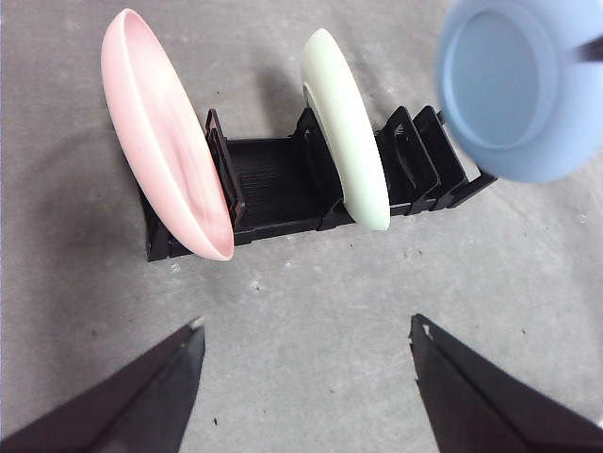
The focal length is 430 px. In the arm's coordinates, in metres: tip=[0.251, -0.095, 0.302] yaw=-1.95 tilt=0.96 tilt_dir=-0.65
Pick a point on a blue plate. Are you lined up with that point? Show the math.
Blue plate: pixel (518, 90)
Spot straight below the gripper: (187, 438)
Offset right in the picture ≈ 0.214 m
Offset up in the picture ≈ 0.253 m
Picture right, in the arm's axes = (cos(yaw), sin(yaw)) = (cos(-1.95), sin(-1.95)) = (-0.370, -0.929)
Picture up, in the arm's axes = (-sin(yaw), cos(yaw)) = (0.929, -0.370)
Move = offset right × picture right + offset up × picture up = 0.214 × (-0.370, -0.929) + 0.253 × (0.929, -0.370) = (0.156, -0.292) m
Goal = tip + move = (0.251, -0.095) + (0.156, -0.292) = (0.407, -0.387) m
Length of the move = √(0.156² + (-0.292)²) = 0.331 m
Lined up (within 0.02 m)? 0.331 ≥ 0.02, so no
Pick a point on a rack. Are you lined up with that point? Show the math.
Rack: pixel (284, 180)
Spot straight below the gripper: (187, 438)
Offset right in the picture ≈ 0.067 m
Offset up in the picture ≈ 0.264 m
Picture right, in the arm's axes = (cos(yaw), sin(yaw)) = (cos(-1.95), sin(-1.95)) = (-0.370, -0.929)
Picture up, in the arm's axes = (-sin(yaw), cos(yaw)) = (0.929, -0.370)
Move = offset right × picture right + offset up × picture up = 0.067 × (-0.370, -0.929) + 0.264 × (0.929, -0.370) = (0.220, -0.160) m
Goal = tip + move = (0.251, -0.095) + (0.220, -0.160) = (0.471, -0.255) m
Length of the move = √(0.220² + (-0.160)²) = 0.272 m
Lined up (within 0.02 m)? 0.272 ≥ 0.02, so no
